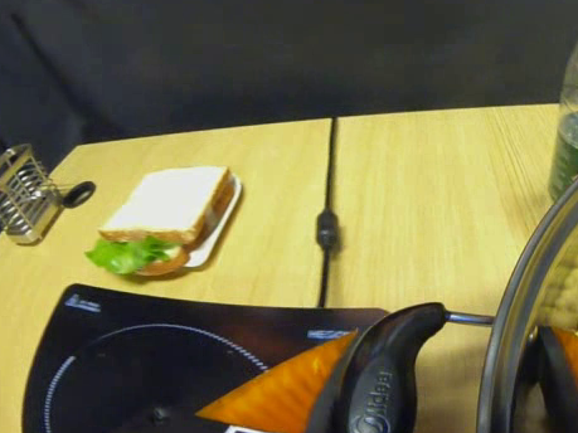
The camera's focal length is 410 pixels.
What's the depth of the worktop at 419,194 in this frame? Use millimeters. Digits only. 343
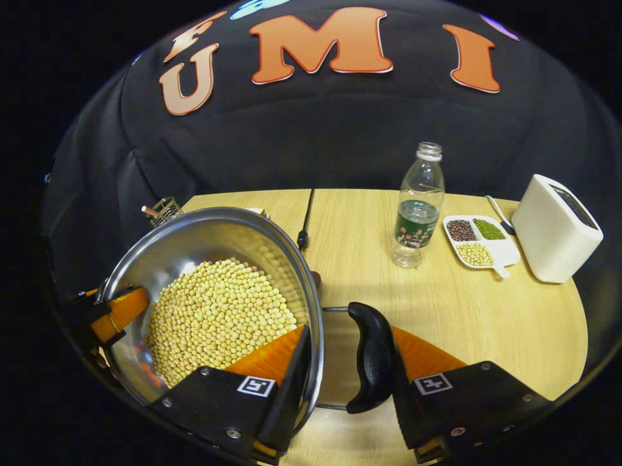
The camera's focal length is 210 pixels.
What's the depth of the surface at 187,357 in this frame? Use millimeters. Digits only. 150
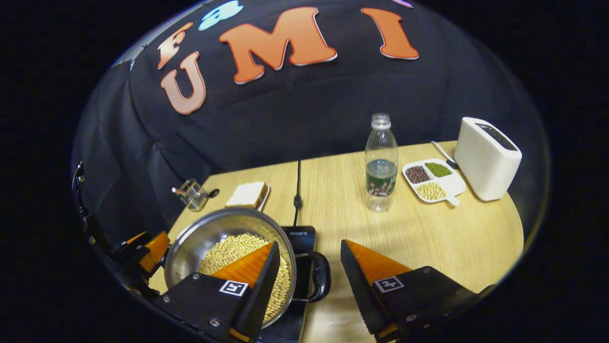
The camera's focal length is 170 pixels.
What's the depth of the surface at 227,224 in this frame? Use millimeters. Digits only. 288
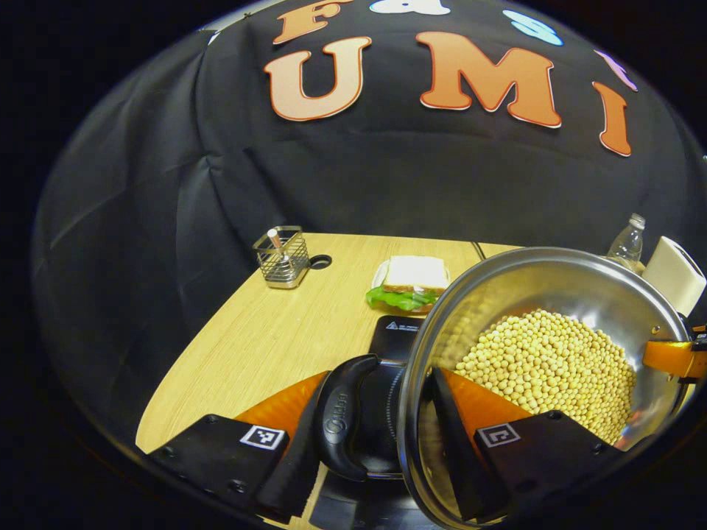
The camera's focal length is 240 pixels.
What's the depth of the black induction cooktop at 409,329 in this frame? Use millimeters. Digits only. 278
